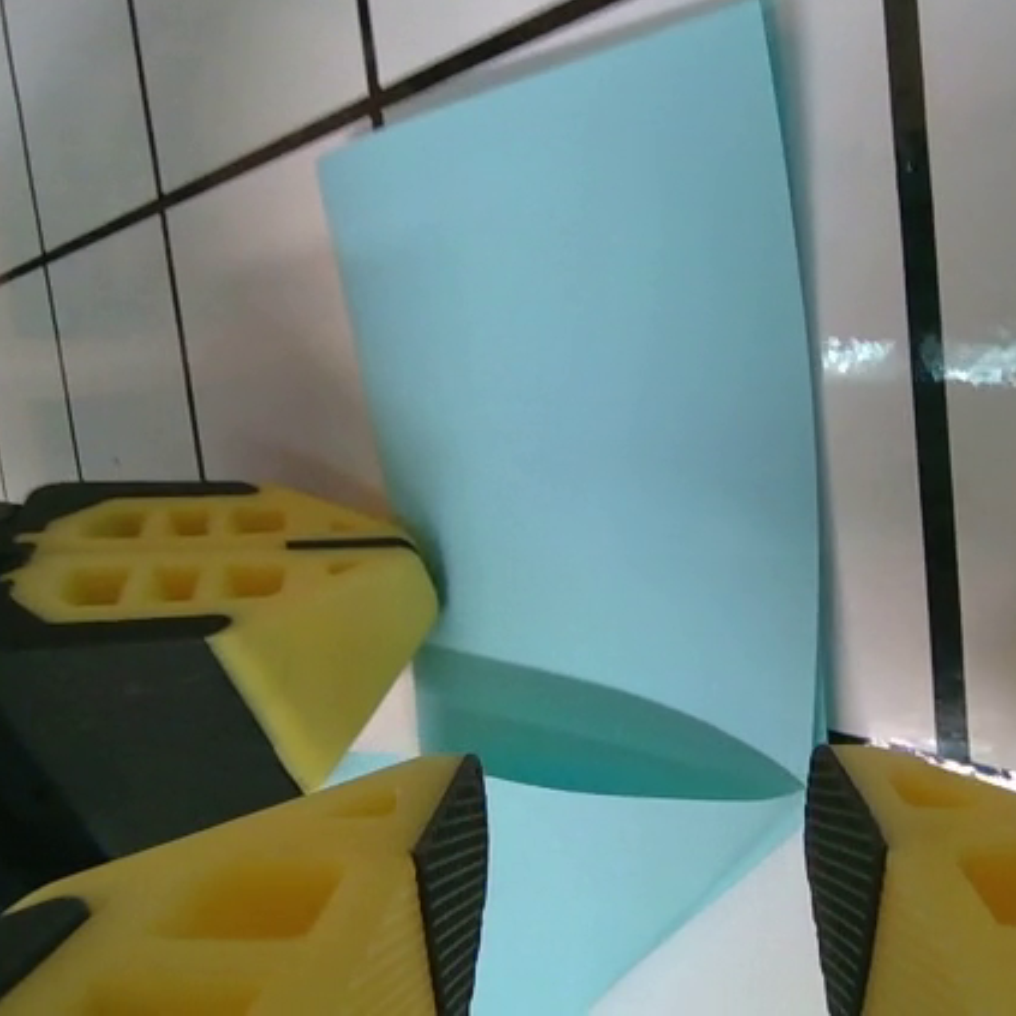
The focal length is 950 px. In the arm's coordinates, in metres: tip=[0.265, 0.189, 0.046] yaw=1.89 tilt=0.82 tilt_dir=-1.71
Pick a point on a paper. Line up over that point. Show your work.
Paper: pixel (565, 241)
Where the gripper would land: (847, 691)
Error right in the image ~ -0.046 m
Error up in the image ~ 0.058 m
Image right, in the arm's axes = (cos(yaw), sin(yaw)) = (cos(1.89), sin(1.89)) = (-0.314, 0.949)
Image up, in the arm's axes = (-sin(yaw), cos(yaw)) = (-0.949, -0.314)
Move = error right * image right + error up * image up = -0.046 * (-0.314, 0.949) + 0.058 * (-0.949, -0.314) = (-0.041, -0.062) m
New position = tip + move = (0.265, 0.189) + (-0.041, -0.062) = (0.224, 0.127) m
Distance to move = sqrt((-0.041)**2 + (-0.062)**2) = 0.074 m
Lined up before moving (within 0.02 m)? 0.074 >= 0.02, so no
